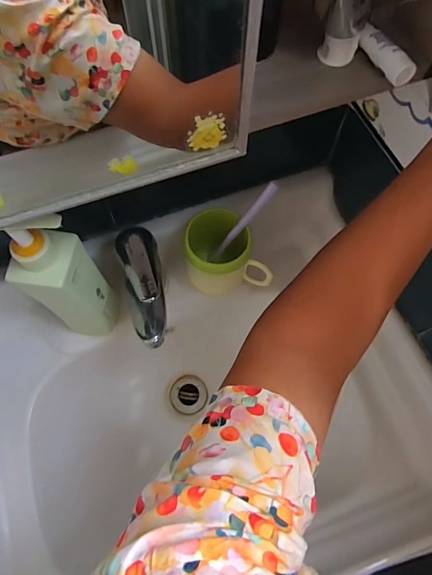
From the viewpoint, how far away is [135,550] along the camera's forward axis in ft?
0.56

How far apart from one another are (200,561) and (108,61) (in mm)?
396

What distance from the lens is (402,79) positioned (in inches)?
11.05

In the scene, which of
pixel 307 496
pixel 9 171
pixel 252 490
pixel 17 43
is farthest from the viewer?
pixel 9 171

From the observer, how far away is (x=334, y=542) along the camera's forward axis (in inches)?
17.61

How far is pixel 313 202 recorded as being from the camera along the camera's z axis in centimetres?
57.5

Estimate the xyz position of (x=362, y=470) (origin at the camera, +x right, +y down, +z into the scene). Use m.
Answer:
(0.183, 0.229, 0.494)

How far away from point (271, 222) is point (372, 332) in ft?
1.03

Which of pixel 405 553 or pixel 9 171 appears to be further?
pixel 9 171

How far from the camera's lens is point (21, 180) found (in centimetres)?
61.5

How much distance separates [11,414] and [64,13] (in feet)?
1.53

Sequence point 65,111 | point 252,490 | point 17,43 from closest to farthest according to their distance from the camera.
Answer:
point 252,490 → point 17,43 → point 65,111

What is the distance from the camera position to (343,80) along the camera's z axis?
0.967 ft

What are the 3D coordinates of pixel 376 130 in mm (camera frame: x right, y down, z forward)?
(184, -182, 441)

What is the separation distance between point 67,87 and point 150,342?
276 millimetres

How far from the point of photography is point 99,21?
1.178 ft

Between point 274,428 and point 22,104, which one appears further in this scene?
point 22,104

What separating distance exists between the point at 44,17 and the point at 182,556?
41.7cm

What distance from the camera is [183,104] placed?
0.38 metres

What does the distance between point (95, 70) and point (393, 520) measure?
0.58 m

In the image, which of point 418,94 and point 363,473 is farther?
point 363,473

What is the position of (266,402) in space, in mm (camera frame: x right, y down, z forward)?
(32, 72, 247)

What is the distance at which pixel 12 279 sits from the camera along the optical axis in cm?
35.2
